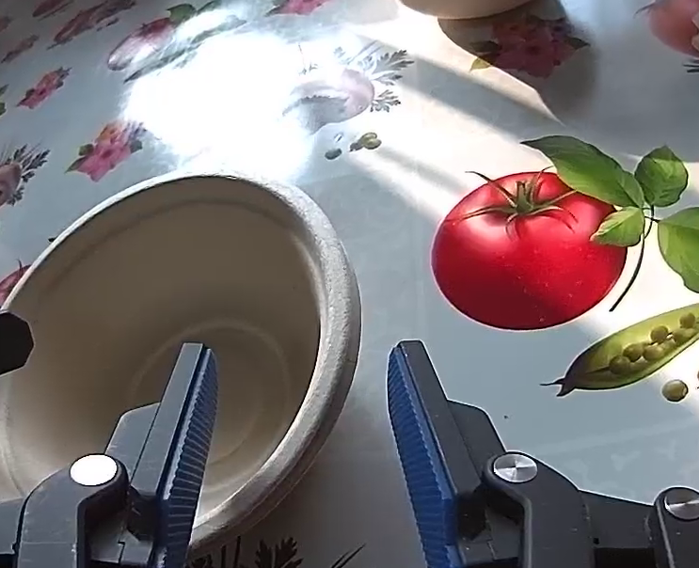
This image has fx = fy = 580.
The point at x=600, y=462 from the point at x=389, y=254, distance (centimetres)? 10.7 cm.
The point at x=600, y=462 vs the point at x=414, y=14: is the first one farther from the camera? No.
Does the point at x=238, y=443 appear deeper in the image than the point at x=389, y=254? No.
